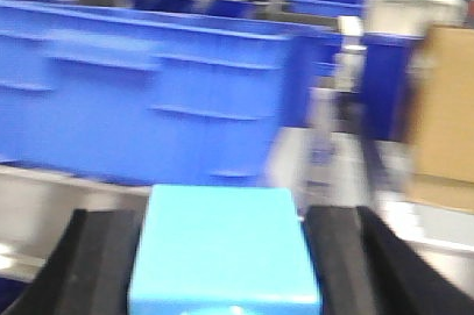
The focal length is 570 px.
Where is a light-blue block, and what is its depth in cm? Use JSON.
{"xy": [225, 295], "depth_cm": 8.6}
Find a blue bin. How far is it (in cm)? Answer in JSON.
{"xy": [383, 88], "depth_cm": 94.2}
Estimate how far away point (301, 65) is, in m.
0.762
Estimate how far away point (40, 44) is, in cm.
56.9
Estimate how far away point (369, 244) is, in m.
0.098
